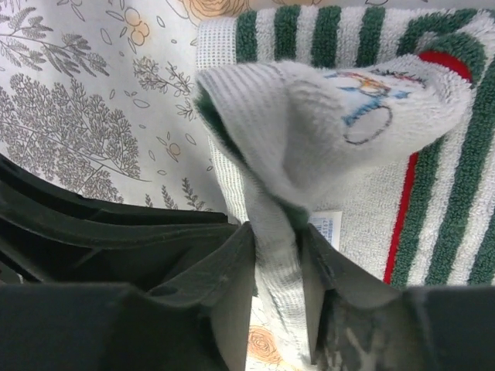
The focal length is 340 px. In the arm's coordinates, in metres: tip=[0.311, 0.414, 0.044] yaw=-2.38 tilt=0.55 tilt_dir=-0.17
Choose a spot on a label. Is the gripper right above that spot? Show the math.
Label: pixel (326, 219)
Going straight down, the gripper lands at: (278, 228)
Offset right in the picture: about 0.018 m
Offset up in the picture: about 0.000 m
Picture right, in the arm's axes = (cos(yaw), sin(yaw)) = (cos(-2.38), sin(-2.38)) = (-0.724, -0.690)
Picture up, in the arm's axes = (-sin(yaw), cos(yaw)) = (0.690, -0.724)
Move = offset right * picture right + offset up * picture up = 0.018 * (-0.724, -0.690) + 0.000 * (0.690, -0.724) = (-0.013, -0.012) m
Target = tip + move = (0.311, 0.414) + (-0.013, -0.012) = (0.298, 0.402) m
Distance to move = sqrt((-0.013)^2 + (-0.012)^2) = 0.018 m
Lined up (within 0.02 m)? 0.018 < 0.02, so yes
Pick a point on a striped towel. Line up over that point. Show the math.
Striped towel: pixel (476, 212)
Going straight down, the gripper lands at: (278, 228)
Offset right in the picture: about 0.080 m
Offset up in the picture: about 0.011 m
Picture right, in the arm's axes = (cos(yaw), sin(yaw)) = (cos(-2.38), sin(-2.38)) = (-0.724, -0.690)
Picture up, in the arm's axes = (-sin(yaw), cos(yaw)) = (0.690, -0.724)
Move = offset right * picture right + offset up * picture up = 0.080 * (-0.724, -0.690) + 0.011 * (0.690, -0.724) = (-0.050, -0.063) m
Target = tip + move = (0.311, 0.414) + (-0.050, -0.063) = (0.261, 0.351) m
Distance to move = sqrt((-0.050)^2 + (-0.063)^2) = 0.080 m
Lined up before the move (within 0.02 m)? 0.080 >= 0.02, so no
